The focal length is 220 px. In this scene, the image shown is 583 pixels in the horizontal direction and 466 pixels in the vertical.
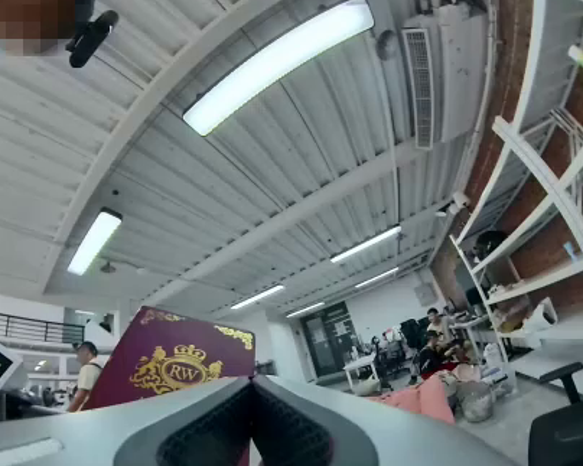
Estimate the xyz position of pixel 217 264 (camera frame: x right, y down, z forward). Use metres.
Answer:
(-1.078, 0.449, 3.025)

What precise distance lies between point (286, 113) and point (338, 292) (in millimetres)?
4553

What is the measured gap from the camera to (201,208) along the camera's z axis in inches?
91.48

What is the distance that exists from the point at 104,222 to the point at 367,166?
8.966 feet

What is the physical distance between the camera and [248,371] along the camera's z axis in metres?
0.21

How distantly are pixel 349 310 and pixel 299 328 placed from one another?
1.43 metres

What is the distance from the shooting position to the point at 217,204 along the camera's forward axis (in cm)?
237.0

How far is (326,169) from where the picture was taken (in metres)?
2.51

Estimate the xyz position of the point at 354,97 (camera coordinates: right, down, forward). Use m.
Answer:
(0.581, -1.211, 1.862)

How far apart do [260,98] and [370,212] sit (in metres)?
2.57

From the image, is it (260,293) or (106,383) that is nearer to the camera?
(106,383)

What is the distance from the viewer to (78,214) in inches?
56.06

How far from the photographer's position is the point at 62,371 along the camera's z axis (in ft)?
5.93

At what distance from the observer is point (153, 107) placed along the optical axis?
45.80 inches

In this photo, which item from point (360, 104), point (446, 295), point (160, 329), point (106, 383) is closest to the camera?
point (106, 383)

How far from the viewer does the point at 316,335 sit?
551.7 centimetres

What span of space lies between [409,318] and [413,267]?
1.32 metres

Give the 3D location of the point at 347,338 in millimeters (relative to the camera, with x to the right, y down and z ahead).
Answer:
(1522, 2669, 5258)

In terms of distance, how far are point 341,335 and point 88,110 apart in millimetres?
6214

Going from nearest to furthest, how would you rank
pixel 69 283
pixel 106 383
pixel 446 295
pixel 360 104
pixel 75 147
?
1. pixel 106 383
2. pixel 75 147
3. pixel 360 104
4. pixel 69 283
5. pixel 446 295

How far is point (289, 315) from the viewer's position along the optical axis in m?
5.31

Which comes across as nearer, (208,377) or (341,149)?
(208,377)

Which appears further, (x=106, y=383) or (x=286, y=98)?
(x=286, y=98)
